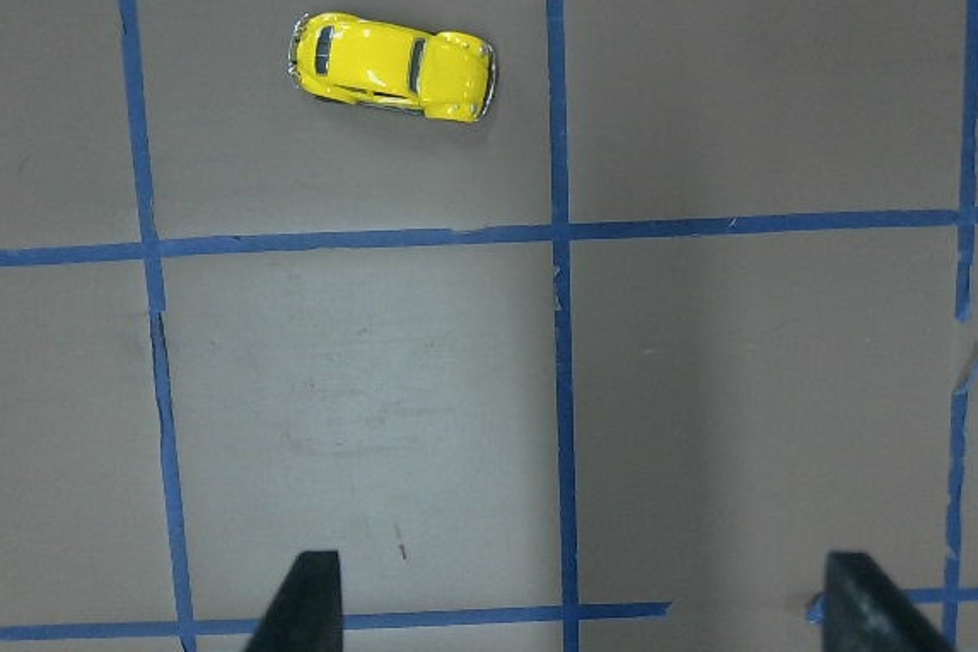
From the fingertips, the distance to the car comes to 345 millimeters.
